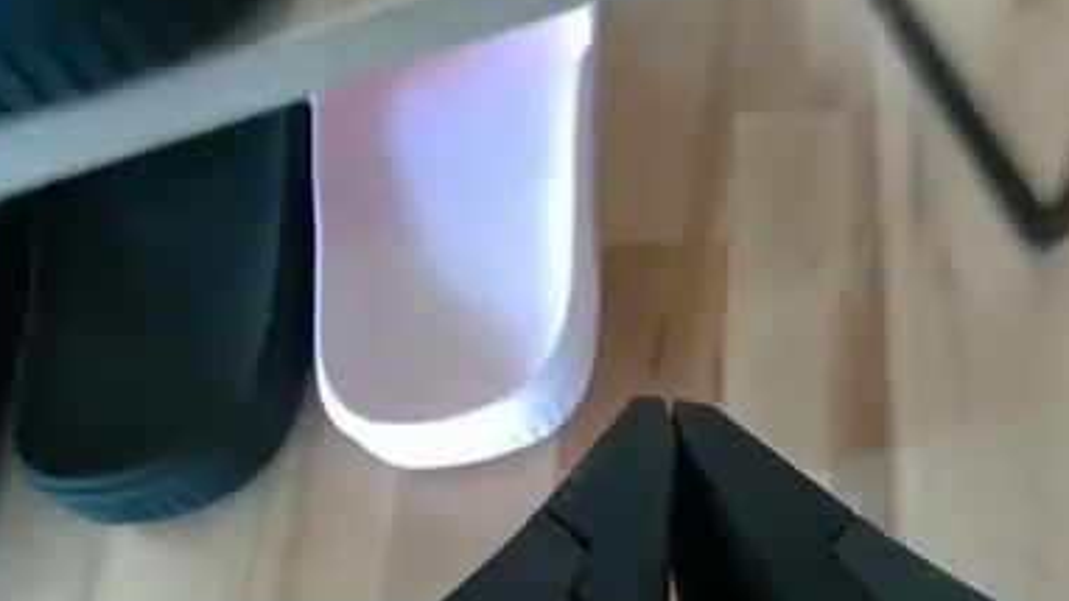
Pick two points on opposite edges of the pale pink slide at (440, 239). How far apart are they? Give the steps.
Physical size ~ 8.0 cm
Edge pixels: (321, 241), (598, 237)
Size in pixels = sqrt((598 - 321)**2 + (241 - 237)**2) = 277 px
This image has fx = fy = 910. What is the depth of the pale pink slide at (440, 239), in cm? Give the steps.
Depth = focal length * physical size / size in pixels = 910 * 8.0 / 277 = 26.3 cm
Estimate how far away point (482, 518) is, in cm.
24.5
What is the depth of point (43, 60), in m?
0.107
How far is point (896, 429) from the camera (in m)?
0.238
